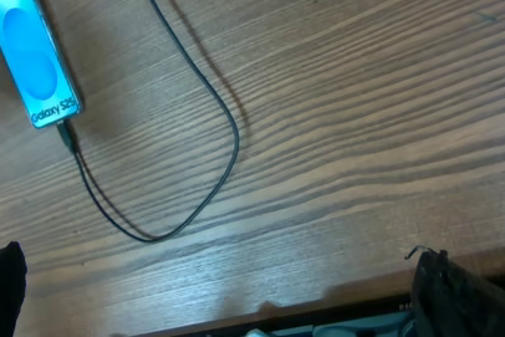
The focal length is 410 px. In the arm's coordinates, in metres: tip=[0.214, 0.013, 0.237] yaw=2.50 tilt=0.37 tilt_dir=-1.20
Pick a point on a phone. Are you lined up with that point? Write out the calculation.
Phone: at (13, 9)
Going straight down, the gripper lands at: (318, 97)
Gap right in the image ≈ -0.300 m
Gap up in the image ≈ 0.071 m
Image right, in the arm's axes = (cos(yaw), sin(yaw)) = (cos(2.50), sin(2.50)) = (-0.801, 0.598)
Image up, in the arm's axes = (-sin(yaw), cos(yaw)) = (-0.598, -0.801)
Move = gap right * image right + gap up * image up = -0.300 * (-0.801, 0.598) + 0.071 * (-0.598, -0.801) = (0.198, -0.236) m
New position = tip + move = (0.214, 0.013) + (0.198, -0.236) = (0.412, -0.223) m
Distance to move = sqrt(0.198^2 + (-0.236)^2) = 0.308 m
Lined up (within 0.02 m)? 0.308 >= 0.02, so no
